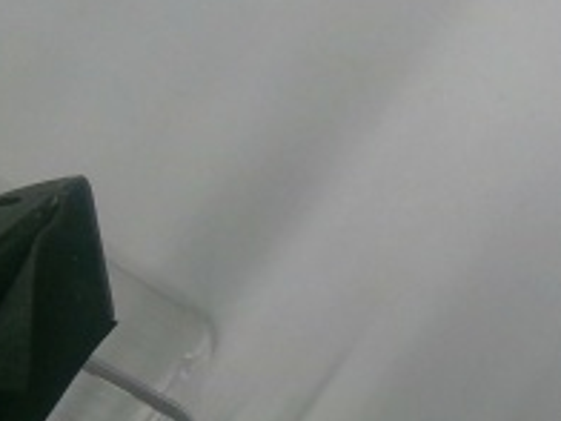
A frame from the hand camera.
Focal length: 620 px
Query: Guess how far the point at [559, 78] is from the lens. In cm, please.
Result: 23.6 centimeters
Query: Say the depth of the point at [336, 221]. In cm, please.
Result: 21.3 centimeters
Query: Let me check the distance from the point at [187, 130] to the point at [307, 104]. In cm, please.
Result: 4.1 centimeters
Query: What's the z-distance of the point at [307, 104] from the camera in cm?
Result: 21.5 centimeters
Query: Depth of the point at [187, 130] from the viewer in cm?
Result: 20.7 centimeters
